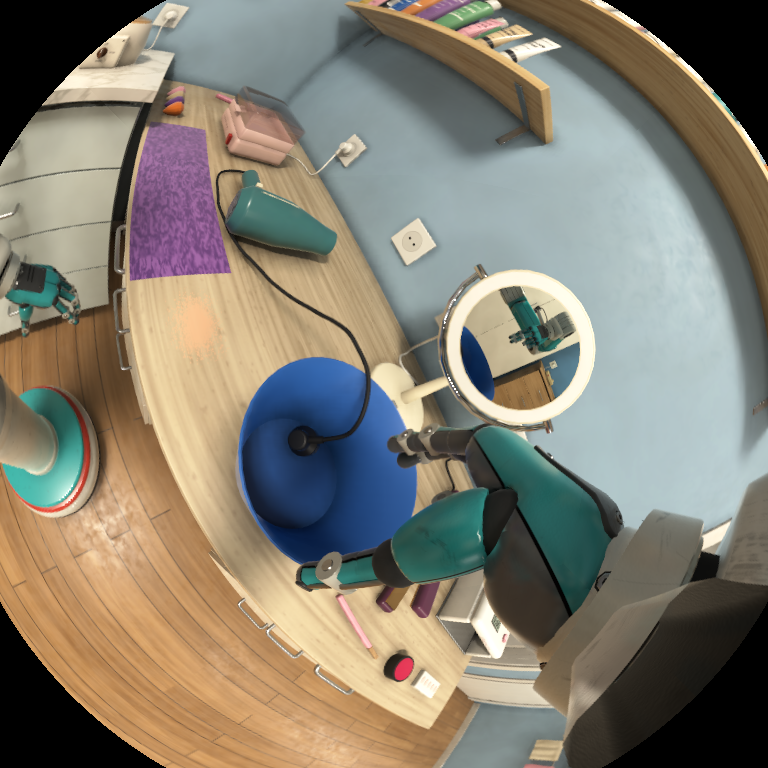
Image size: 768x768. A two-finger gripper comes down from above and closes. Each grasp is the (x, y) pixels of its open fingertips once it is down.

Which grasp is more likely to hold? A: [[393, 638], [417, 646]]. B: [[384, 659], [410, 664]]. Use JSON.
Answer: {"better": "B", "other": "misses"}

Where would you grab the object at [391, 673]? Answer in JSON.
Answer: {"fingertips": [[386, 683], [405, 649]]}

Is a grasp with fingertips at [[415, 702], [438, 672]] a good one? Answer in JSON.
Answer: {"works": true}

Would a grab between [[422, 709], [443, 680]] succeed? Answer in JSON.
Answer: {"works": false, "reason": "misses"}

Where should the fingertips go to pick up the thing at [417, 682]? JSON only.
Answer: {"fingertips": [[415, 696], [431, 672]]}

